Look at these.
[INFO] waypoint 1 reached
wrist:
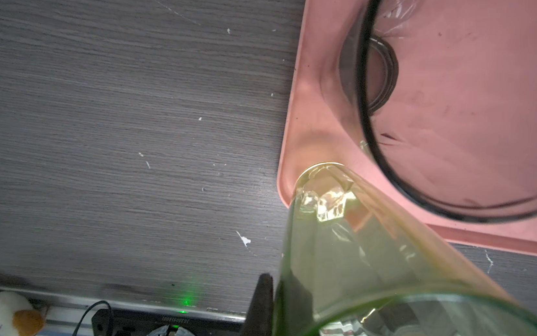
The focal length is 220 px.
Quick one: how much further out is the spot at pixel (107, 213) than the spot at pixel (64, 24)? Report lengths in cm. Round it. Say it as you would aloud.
six centimetres

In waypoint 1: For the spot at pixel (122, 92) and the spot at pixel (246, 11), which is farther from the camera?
the spot at pixel (122, 92)

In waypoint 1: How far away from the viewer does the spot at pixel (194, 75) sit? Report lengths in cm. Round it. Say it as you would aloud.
nineteen centimetres

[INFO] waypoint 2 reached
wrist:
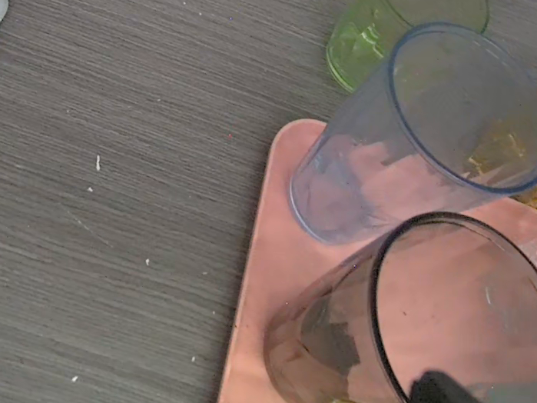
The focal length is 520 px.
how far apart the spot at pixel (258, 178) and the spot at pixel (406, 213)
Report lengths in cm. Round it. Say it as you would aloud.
eleven centimetres

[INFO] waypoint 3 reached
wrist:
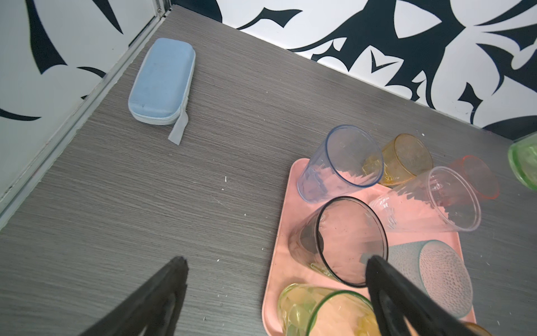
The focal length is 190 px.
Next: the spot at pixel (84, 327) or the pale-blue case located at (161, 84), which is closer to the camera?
the spot at pixel (84, 327)

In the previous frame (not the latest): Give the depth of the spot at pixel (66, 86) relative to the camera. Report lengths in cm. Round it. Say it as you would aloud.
thirty-three centimetres

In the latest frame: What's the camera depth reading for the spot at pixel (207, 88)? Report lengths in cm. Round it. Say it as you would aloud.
forty centimetres

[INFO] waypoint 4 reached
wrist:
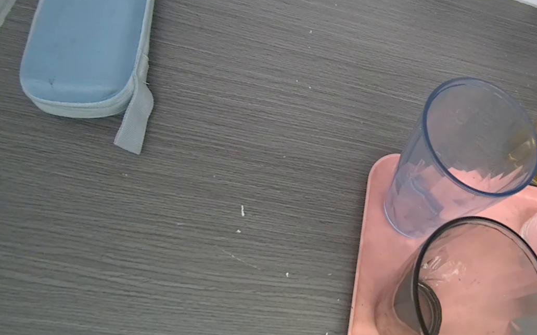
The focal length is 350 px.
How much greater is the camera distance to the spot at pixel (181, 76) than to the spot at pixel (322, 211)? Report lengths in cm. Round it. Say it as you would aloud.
six centimetres

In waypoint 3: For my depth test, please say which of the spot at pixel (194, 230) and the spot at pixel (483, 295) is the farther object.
the spot at pixel (483, 295)

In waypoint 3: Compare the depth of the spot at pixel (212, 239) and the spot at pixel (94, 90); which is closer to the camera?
the spot at pixel (212, 239)

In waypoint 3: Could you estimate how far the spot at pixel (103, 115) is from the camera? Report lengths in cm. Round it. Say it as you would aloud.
thirty-two centimetres

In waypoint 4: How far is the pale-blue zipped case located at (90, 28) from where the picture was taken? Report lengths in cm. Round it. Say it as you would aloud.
thirty-six centimetres

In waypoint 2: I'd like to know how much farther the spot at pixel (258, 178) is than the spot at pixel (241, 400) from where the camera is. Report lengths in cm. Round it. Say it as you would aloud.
five centimetres

